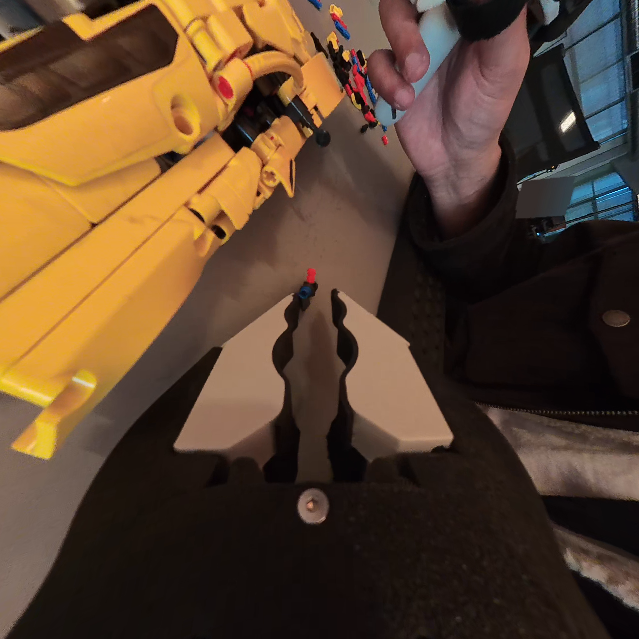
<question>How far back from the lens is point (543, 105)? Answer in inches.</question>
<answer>Around 37.2 in.</answer>
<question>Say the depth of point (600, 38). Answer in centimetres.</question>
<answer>Close to 414.5 cm.</answer>
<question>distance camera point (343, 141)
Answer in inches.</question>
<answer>Depth: 10.1 in.</answer>
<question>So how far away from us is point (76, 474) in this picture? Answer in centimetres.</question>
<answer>It's about 8.1 cm away.</answer>
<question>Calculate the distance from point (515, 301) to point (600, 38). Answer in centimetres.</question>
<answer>That's roughly 713.2 cm.</answer>
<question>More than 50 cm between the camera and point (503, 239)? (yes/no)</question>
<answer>no</answer>
